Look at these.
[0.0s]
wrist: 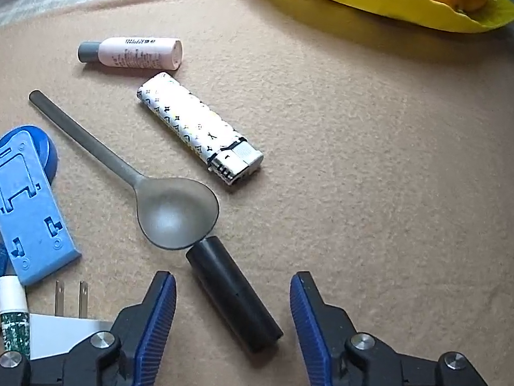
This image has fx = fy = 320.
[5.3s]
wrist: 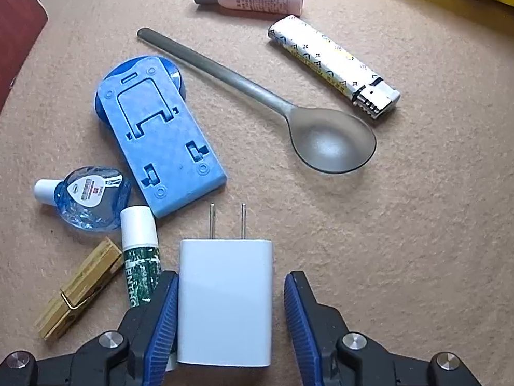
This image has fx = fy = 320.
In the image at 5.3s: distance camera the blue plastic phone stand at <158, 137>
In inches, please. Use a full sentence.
The blue plastic phone stand at <158, 137> sits 5.6 in from the camera.
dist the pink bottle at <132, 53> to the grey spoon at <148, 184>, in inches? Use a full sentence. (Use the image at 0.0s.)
The distance of the pink bottle at <132, 53> from the grey spoon at <148, 184> is about 3.5 in.
